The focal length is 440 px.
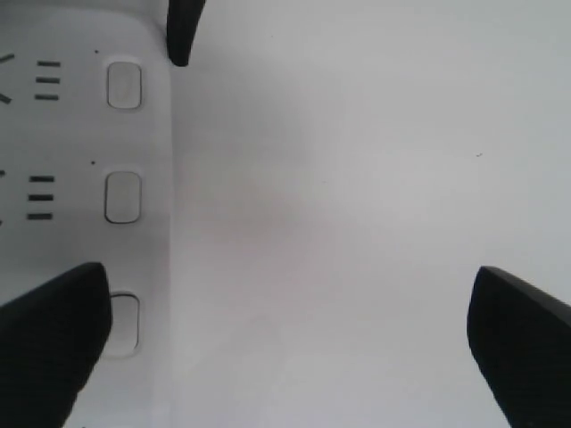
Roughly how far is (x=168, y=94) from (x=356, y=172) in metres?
0.093

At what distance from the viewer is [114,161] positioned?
156 millimetres

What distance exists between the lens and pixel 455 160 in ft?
0.737

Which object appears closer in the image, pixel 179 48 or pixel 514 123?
pixel 179 48

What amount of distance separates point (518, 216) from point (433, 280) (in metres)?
0.061

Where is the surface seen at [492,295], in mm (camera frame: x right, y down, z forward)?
(51, 25, 109)

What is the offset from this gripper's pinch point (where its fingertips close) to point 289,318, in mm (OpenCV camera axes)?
(0, 19, 68)

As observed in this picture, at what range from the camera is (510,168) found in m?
0.232

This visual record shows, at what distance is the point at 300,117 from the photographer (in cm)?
20.8

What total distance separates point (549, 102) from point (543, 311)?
0.197m

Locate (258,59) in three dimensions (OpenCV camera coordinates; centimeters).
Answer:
(-1.3, -6.5, 20.8)

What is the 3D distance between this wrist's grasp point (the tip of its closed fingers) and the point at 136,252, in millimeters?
63

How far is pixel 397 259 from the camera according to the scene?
0.206m

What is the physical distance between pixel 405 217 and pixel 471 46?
106 mm

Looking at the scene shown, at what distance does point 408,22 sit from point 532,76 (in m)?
0.078

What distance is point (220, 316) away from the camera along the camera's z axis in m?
0.181

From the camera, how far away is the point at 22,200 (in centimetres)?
14.6

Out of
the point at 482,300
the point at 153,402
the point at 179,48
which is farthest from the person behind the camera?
the point at 179,48

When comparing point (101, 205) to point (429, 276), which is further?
point (429, 276)

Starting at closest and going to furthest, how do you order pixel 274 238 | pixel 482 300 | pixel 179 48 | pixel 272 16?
pixel 482 300
pixel 179 48
pixel 274 238
pixel 272 16

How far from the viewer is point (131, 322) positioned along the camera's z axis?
5.77 inches

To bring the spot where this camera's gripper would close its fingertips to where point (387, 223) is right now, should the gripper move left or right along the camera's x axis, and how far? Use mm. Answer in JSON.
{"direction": "right", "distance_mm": 47}

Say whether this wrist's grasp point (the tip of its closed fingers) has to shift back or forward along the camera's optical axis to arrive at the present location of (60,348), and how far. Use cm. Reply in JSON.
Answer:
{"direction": "back", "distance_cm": 2.2}

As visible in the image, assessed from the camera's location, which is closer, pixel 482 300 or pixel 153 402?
pixel 482 300

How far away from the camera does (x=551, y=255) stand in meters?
0.227

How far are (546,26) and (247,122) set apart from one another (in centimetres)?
19.1

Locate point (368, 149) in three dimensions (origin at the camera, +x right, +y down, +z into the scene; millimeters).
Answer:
(41, -23, 214)
